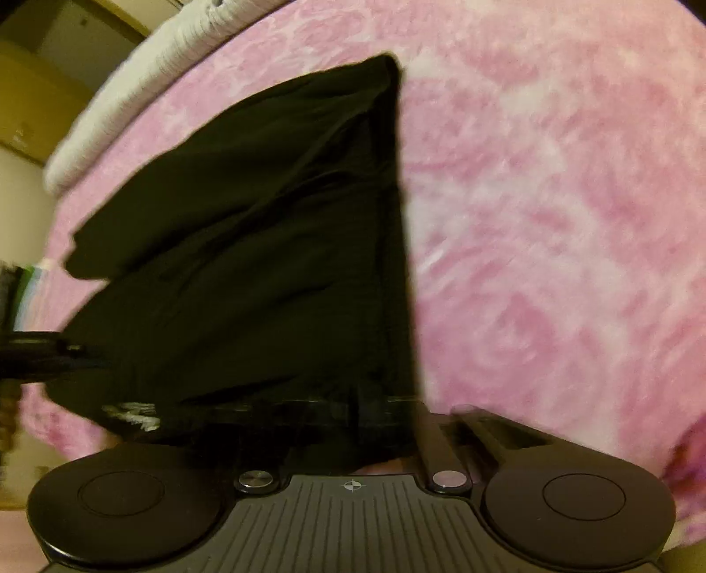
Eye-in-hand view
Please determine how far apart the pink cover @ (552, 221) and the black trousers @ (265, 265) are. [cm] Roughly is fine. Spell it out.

seventeen centimetres

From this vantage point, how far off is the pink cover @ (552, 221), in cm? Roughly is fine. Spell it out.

fifteen centimetres

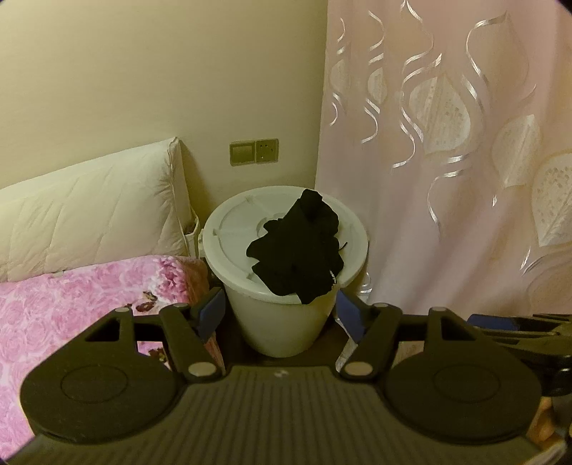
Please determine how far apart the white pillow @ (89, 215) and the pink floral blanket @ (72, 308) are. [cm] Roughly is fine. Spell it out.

twenty-seven centimetres

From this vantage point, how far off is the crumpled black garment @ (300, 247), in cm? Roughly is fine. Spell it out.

fifty-seven centimetres

